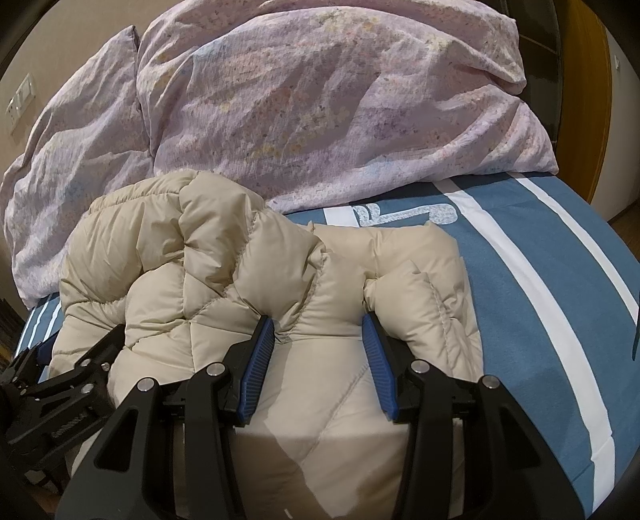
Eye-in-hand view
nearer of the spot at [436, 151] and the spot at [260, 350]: spot at [260, 350]
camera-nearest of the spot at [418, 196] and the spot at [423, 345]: spot at [423, 345]
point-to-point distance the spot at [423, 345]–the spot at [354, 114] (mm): 207
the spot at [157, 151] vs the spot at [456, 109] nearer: spot at [456, 109]
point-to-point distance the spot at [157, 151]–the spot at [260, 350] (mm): 325
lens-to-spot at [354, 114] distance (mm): 203
